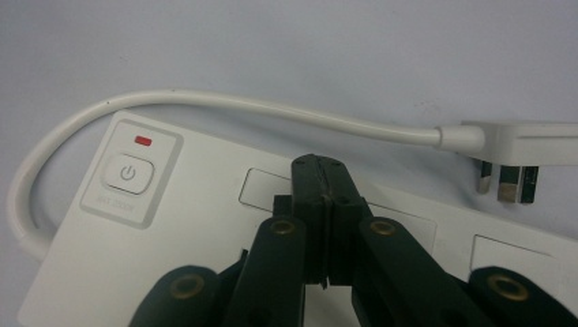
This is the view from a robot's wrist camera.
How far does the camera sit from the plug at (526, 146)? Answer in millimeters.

109 mm

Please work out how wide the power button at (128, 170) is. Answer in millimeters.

13 mm

